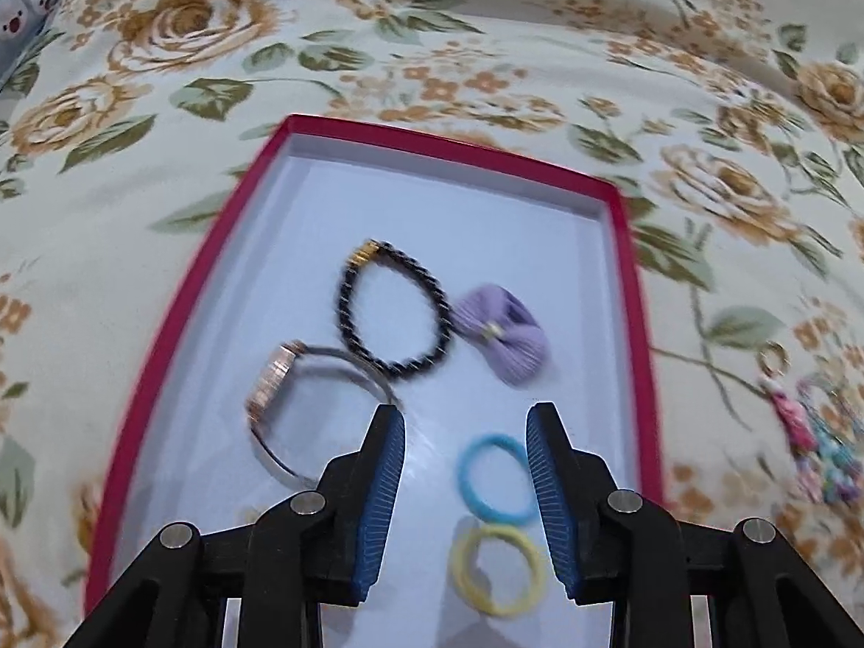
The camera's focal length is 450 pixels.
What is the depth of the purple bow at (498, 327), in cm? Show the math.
Physical size ~ 5.3 cm
Endpoints: (465, 292), (541, 373)
Apparent size = sqrt((541 - 465)**2 + (373 - 292)**2) = 111 px
Distance from the camera = focal length * physical size / apparent size = 450 * 5.3 / 111 = 21.5 cm
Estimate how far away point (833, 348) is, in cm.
26.2
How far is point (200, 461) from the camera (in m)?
0.15
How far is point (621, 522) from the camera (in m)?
0.07
